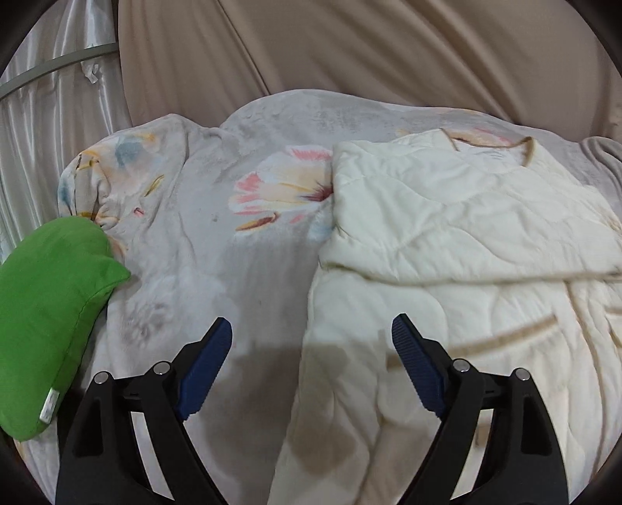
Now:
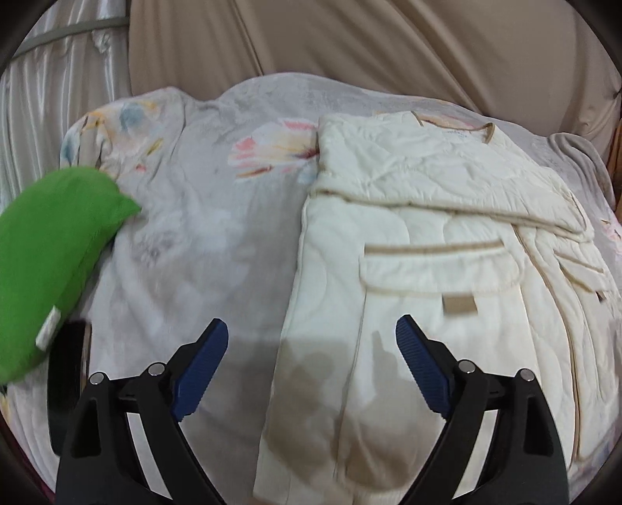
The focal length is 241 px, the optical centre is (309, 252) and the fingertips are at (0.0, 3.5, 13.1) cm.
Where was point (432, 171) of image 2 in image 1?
[478, 226]
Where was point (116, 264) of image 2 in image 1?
[108, 340]
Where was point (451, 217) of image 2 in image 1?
[499, 290]
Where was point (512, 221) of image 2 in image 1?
[565, 277]
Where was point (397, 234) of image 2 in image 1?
[432, 329]
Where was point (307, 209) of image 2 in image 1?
[315, 293]
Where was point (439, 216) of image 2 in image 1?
[485, 292]
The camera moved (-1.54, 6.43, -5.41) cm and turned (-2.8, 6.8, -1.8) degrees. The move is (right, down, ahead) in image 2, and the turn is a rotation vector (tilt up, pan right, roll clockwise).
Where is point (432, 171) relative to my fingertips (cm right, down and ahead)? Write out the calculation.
Same point in image 1: (478, 226)
Lens distortion: too large to triangulate
Depth by eye ≈ 23.3 cm
Right of the camera ≈ 13.8 cm
Down from the camera ≈ -9.2 cm
Offset = (right, down, depth) - fingertips = (13.8, -9.2, 23.3) - (0.0, 3.5, 13.1) = (13.8, -12.7, 10.2) cm
Between the fingers? no
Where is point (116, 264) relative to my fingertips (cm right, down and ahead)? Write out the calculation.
Same point in image 1: (108, 340)
Lens distortion: too large to triangulate
Depth by eye ≈ 20.7 cm
Right of the camera ≈ -21.9 cm
Down from the camera ≈ 1.3 cm
Offset = (right, down, depth) - fingertips = (-21.9, 1.3, 20.7) - (0.0, 3.5, 13.1) = (-21.9, -2.2, 7.6) cm
Between the fingers? no
